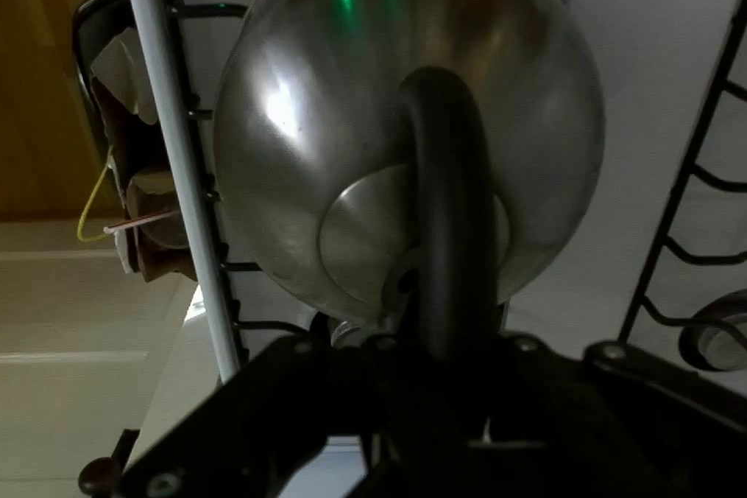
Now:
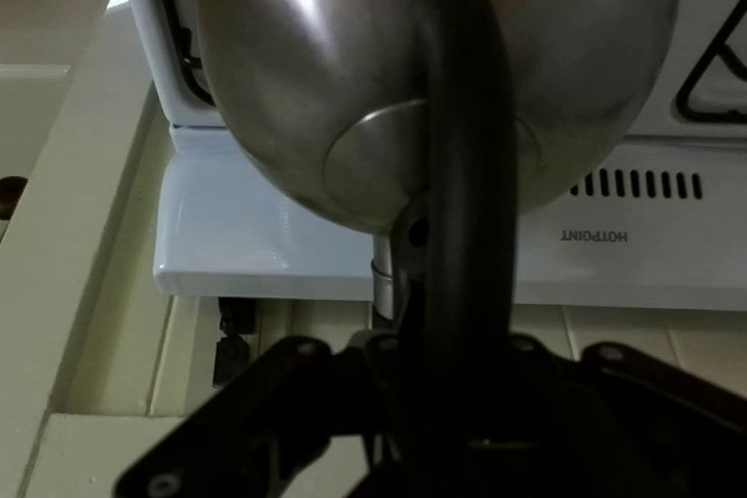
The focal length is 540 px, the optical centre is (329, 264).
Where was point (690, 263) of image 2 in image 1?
out of view
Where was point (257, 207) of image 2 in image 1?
out of view
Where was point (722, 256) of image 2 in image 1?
out of view
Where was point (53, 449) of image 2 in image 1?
out of view
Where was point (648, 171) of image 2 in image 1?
hidden
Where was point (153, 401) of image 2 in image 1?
out of view
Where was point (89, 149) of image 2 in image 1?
hidden
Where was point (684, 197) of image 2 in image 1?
hidden
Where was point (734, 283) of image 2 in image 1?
out of view
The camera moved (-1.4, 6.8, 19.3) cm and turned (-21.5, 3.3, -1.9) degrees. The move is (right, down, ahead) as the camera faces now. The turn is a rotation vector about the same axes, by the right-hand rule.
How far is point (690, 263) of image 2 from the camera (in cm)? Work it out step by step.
In image 1: out of view, so can't triangulate
Depth ≈ 36.8 cm
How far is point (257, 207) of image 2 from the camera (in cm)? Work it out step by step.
In image 1: out of view, so can't triangulate
Depth ≈ 38.4 cm
